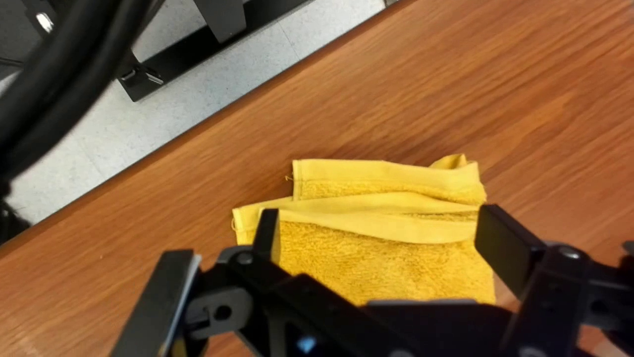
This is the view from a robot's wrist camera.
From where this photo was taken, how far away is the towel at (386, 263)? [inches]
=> 10.3 in
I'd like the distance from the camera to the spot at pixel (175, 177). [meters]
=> 0.241 m
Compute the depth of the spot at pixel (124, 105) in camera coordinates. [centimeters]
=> 97.1 cm
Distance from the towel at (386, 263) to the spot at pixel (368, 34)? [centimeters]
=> 15.9 cm
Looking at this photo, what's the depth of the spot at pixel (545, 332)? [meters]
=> 0.076 m
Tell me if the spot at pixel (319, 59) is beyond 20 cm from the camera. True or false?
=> True
